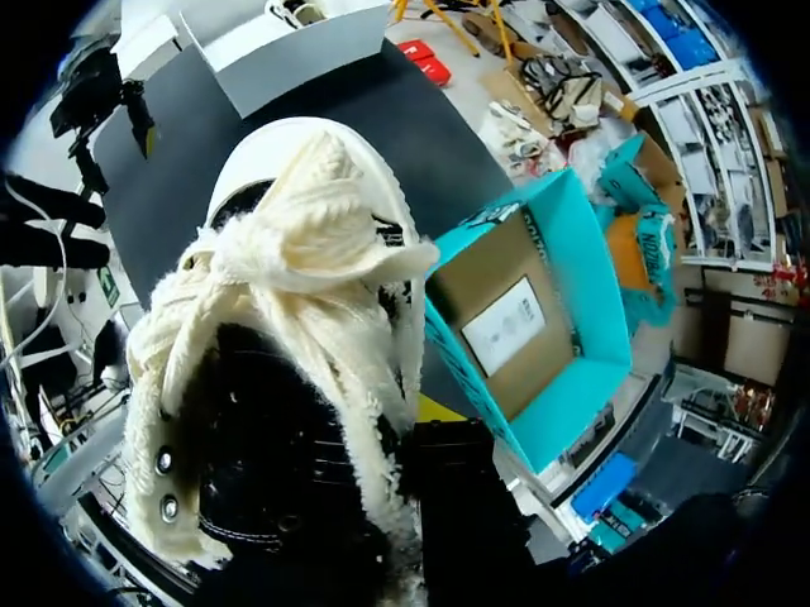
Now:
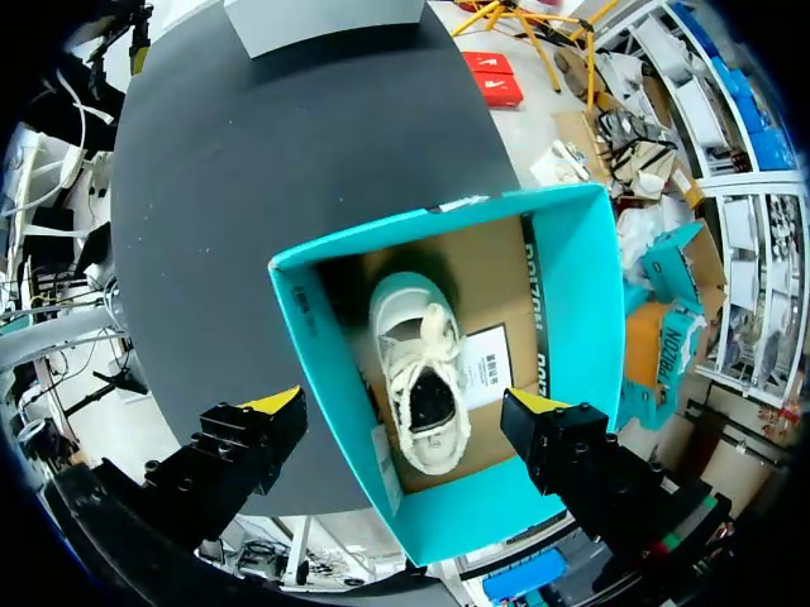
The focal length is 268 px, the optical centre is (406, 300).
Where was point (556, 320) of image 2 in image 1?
[560, 261]
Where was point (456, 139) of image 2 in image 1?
[451, 152]
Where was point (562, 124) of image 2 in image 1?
[491, 85]
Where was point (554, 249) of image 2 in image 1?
[548, 214]
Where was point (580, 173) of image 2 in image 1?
[521, 124]
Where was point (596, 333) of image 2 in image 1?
[591, 260]
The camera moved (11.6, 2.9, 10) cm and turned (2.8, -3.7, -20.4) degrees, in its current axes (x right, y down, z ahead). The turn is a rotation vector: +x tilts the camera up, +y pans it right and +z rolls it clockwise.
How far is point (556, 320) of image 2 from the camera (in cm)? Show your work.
Same point in image 1: (560, 261)
Lens distortion: too large to triangulate
Depth by eye: about 30.2 cm
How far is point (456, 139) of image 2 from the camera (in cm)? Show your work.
Same point in image 1: (451, 152)
Lens distortion: too large to triangulate
Depth by eye: about 30.9 cm
